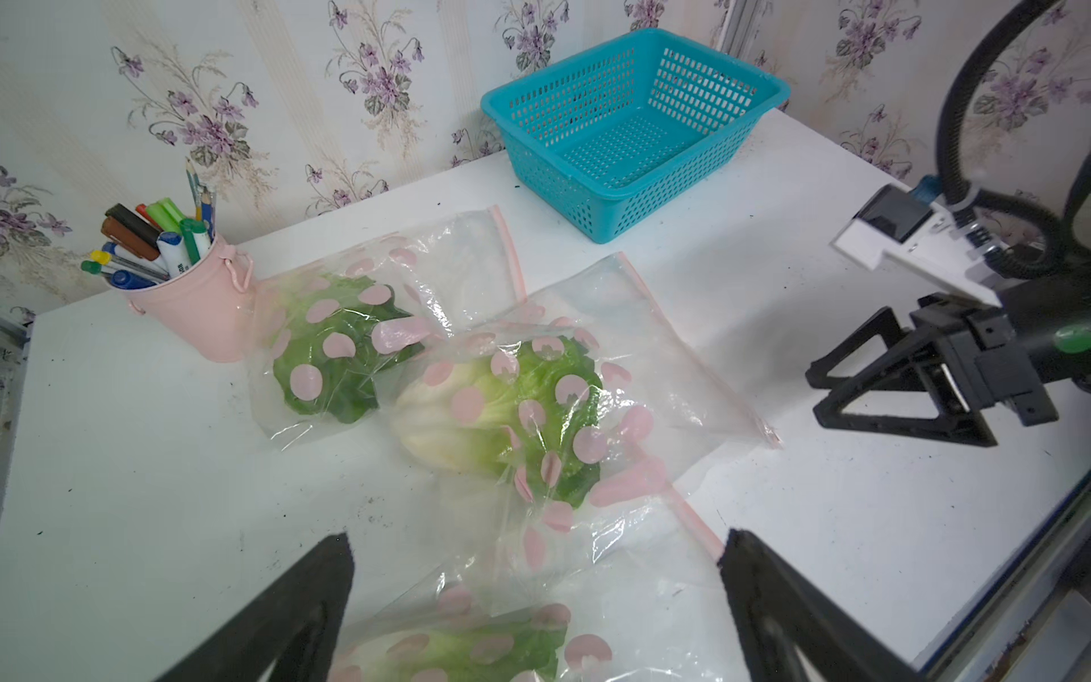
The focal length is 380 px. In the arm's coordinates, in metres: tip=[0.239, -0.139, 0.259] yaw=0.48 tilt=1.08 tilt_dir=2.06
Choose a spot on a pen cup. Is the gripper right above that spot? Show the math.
Pen cup: pixel (202, 304)
Going straight down, the gripper lands at: (548, 600)
Error right in the image ~ -0.309 m
Error up in the image ~ 0.209 m
Image right, in the arm's axes = (cos(yaw), sin(yaw)) = (cos(0.48), sin(0.48)) = (0.887, 0.462)
Image up, in the arm's axes = (-sin(yaw), cos(yaw)) = (-0.462, 0.887)
Move = error right * image right + error up * image up = -0.309 * (0.887, 0.462) + 0.209 * (-0.462, 0.887) = (-0.371, 0.043) m
Goal = tip + move = (0.239, -0.139) + (-0.371, 0.043) = (-0.132, -0.096) m
Distance to move = sqrt((-0.371)**2 + 0.043**2) = 0.373 m
Lined up (within 0.02 m)? 0.373 >= 0.02, so no
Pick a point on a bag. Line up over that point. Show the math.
Bag: pixel (350, 314)
Going straight down, the gripper lands at: (548, 600)
Error right in the image ~ -0.155 m
Error up in the image ~ 0.178 m
Image right, in the arm's axes = (cos(yaw), sin(yaw)) = (cos(0.48), sin(0.48)) = (0.887, 0.462)
Image up, in the arm's axes = (-sin(yaw), cos(yaw)) = (-0.462, 0.887)
Move = error right * image right + error up * image up = -0.155 * (0.887, 0.462) + 0.178 * (-0.462, 0.887) = (-0.220, 0.086) m
Goal = tip + move = (0.239, -0.139) + (-0.220, 0.086) = (0.019, -0.053) m
Distance to move = sqrt((-0.220)**2 + 0.086**2) = 0.236 m
Lined up before moving (within 0.02 m)? 0.236 >= 0.02, so no
